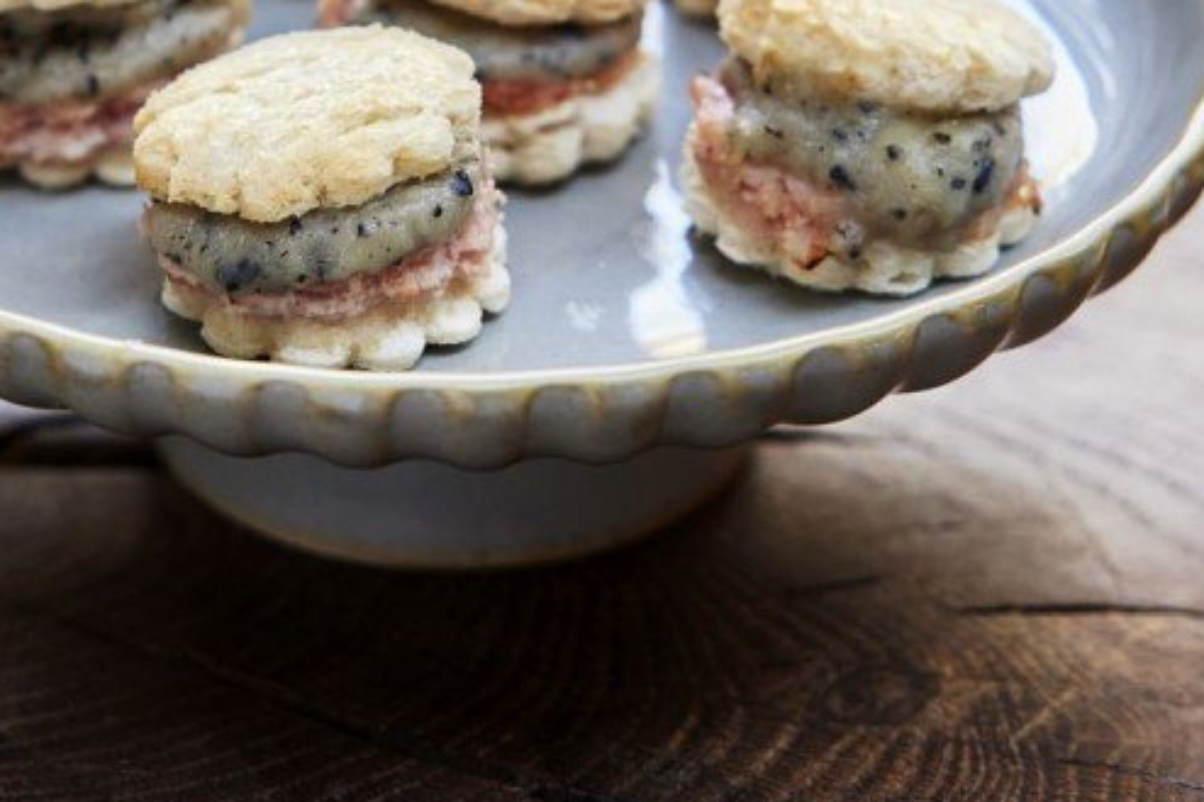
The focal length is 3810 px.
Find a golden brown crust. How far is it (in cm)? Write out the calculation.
Position in the image: (308, 123)
Opposite edges: (135, 154), (478, 91)
Apparent size = sqrt((478 - 135)^2 + (154 - 91)^2) = 349 px
Physical size: about 4.6 cm
Distance from the camera = focal length * physical size / apparent size = 3810 * 4.6 / 349 = 50.2 cm
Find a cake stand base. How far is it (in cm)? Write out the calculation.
Position in the image: (452, 505)
Opposite edges: (174, 476), (715, 496)
Apparent size = sqrt((715 - 174)^2 + (496 - 476)^2) = 541 px
Physical size: about 7.5 cm
Distance from the camera = focal length * physical size / apparent size = 3810 * 7.5 / 541 = 52.8 cm
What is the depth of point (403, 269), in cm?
50.5
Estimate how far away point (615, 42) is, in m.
0.558
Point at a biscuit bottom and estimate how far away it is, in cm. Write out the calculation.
Position in the image: (846, 266)
Opposite edges: (693, 223), (1015, 244)
Apparent size = sqrt((1015 - 693)^2 + (244 - 223)^2) = 323 px
Physical size: about 4.4 cm
Distance from the camera = focal length * physical size / apparent size = 3810 * 4.4 / 323 = 51.9 cm
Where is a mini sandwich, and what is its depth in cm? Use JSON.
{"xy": [59, 10], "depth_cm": 54.9}
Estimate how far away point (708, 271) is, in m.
0.530
